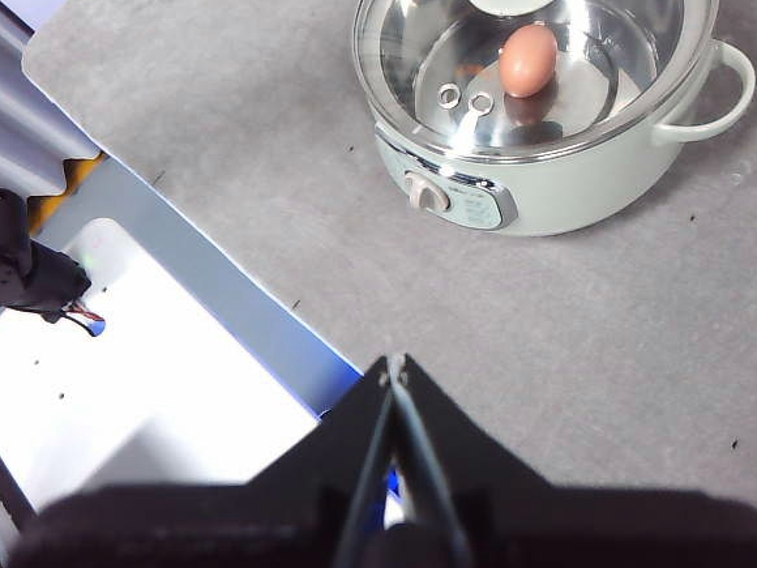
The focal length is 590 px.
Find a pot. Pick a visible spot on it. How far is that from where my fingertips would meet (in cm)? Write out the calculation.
Where the fingertips would meet: pixel (394, 370), depth: about 13.4 cm
Pot: pixel (581, 193), depth: about 39.6 cm
Ahead = object depth - fingertip depth = 39.6 - 13.4 = 26.2 cm
Right of the fingertips: about 12.5 cm
Down from the fingertips: about -6.8 cm
Total distance = sqrt(ahead^2 + right^2 + down^2) = sqrt(26.2^2 + 12.5^2 + (-6.8)^2) = 29.8 cm
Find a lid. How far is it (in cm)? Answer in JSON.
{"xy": [620, 51], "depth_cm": 46.3}
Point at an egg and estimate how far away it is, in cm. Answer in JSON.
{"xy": [529, 62], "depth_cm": 44.0}
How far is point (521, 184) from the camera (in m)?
0.382
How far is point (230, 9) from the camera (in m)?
0.677
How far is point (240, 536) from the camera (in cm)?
5.3
